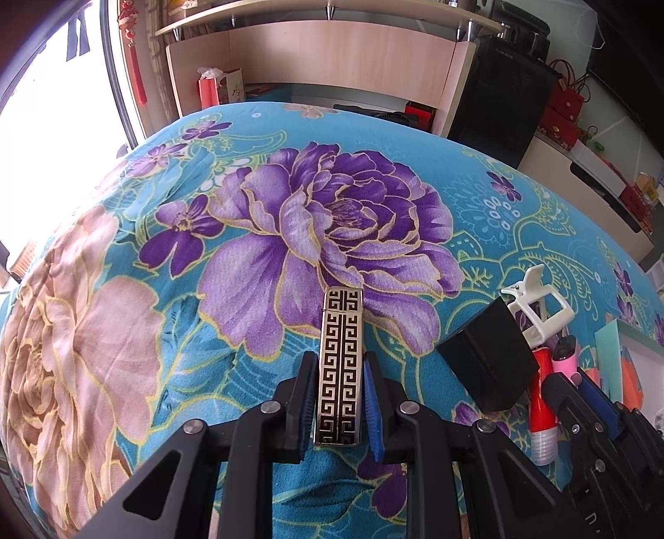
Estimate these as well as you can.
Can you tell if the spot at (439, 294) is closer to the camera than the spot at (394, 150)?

yes

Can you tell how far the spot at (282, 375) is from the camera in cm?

~11.9 cm

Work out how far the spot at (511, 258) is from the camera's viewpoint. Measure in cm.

~17.2 cm

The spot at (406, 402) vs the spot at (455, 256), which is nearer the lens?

the spot at (406, 402)

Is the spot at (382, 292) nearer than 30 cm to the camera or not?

yes

